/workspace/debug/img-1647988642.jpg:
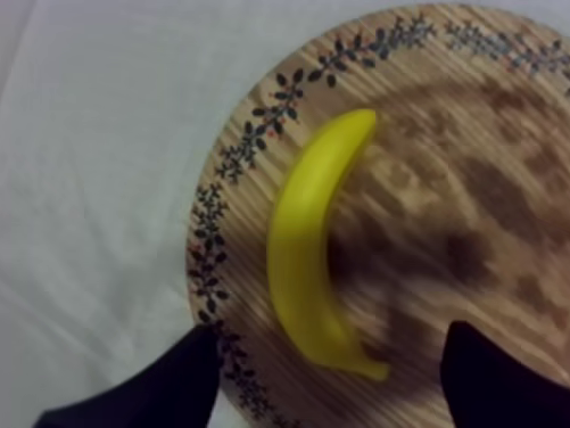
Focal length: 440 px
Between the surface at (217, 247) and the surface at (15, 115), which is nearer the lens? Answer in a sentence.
From the camera's viewpoint, the closer of the surface at (15, 115) and the surface at (217, 247) is the surface at (217, 247).
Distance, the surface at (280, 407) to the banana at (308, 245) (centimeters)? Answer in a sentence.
The surface at (280, 407) and the banana at (308, 245) sit about 11.9 centimeters from each other.
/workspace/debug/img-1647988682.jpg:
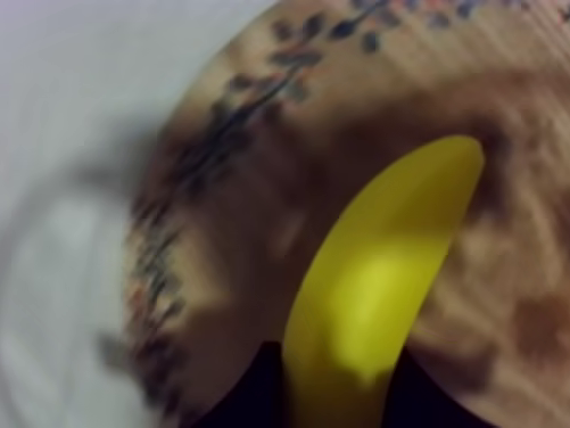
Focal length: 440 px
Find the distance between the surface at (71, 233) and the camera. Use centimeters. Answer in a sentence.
Seen from the camera, the surface at (71, 233) lies at a depth of 19.9 centimeters.
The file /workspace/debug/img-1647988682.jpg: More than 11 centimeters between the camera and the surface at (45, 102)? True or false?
True.
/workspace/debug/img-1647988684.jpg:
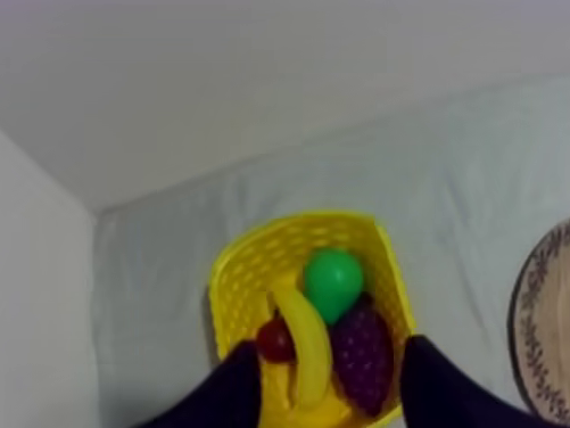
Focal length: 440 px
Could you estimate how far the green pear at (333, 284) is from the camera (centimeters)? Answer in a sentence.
The green pear at (333, 284) is at a depth of 46.8 centimeters.
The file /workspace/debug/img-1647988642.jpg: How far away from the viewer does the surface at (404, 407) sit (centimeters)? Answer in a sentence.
The surface at (404, 407) lies at roughly 26.4 centimeters from the camera.
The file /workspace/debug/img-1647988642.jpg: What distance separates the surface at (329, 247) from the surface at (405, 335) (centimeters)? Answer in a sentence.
Measured point to point, the surface at (329, 247) and the surface at (405, 335) are 7.5 centimeters apart.
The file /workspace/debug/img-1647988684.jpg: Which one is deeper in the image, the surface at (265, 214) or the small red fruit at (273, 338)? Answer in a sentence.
Of the small red fruit at (273, 338) and the surface at (265, 214), the more remote from the camera is the surface at (265, 214).
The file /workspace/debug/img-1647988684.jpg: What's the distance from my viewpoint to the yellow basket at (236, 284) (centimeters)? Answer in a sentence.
The picture puts the yellow basket at (236, 284) at a depth of 46.7 centimeters.
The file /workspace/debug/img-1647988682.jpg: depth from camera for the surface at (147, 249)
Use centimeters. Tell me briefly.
The camera depth at the surface at (147, 249) is 19.2 centimeters.
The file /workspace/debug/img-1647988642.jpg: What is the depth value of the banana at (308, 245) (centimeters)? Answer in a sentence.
From the lens, the banana at (308, 245) is about 26.9 centimeters away.
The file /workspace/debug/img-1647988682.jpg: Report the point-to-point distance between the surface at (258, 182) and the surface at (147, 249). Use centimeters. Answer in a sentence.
The estimated distance from the surface at (147, 249) to the surface at (258, 182) is 6.1 centimeters.
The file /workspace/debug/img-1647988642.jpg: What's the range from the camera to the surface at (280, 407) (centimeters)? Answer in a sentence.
From where the picture was taken, the surface at (280, 407) is about 28.8 centimeters away.
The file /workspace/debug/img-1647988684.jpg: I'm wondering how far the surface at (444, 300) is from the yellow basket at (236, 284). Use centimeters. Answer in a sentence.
The Euclidean distance from the yellow basket at (236, 284) to the surface at (444, 300) measures 24.1 centimeters.
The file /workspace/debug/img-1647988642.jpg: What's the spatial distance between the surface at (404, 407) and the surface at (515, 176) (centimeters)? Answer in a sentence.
The segment joining the surface at (404, 407) and the surface at (515, 176) has a length of 16.7 centimeters.
